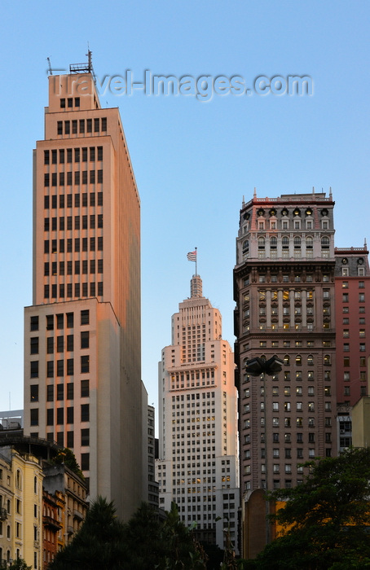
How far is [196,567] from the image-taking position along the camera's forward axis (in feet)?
164

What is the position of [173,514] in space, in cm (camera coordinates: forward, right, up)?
(5344, -57, -1189)

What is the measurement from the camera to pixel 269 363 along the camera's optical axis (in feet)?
198

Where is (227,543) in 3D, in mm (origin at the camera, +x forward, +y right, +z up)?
(44031, 1828, -11054)

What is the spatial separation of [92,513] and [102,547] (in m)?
4.52

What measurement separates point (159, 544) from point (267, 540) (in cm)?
690

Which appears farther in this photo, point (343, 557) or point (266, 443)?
point (343, 557)

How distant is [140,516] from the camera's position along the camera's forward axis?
71062 millimetres

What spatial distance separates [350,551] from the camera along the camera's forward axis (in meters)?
79.7

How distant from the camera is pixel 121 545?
61875 mm

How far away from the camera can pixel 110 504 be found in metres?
65.9

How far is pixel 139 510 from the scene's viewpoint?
235 ft

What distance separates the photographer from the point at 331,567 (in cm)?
7756

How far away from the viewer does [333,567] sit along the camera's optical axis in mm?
77000

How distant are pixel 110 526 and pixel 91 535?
232cm

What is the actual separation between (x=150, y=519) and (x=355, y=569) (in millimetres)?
16242

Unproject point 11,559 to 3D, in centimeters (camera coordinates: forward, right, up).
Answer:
(7975, -1346, -2128)

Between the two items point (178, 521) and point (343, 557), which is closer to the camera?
point (178, 521)

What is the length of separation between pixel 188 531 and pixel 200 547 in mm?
4873

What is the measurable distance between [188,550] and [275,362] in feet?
46.7
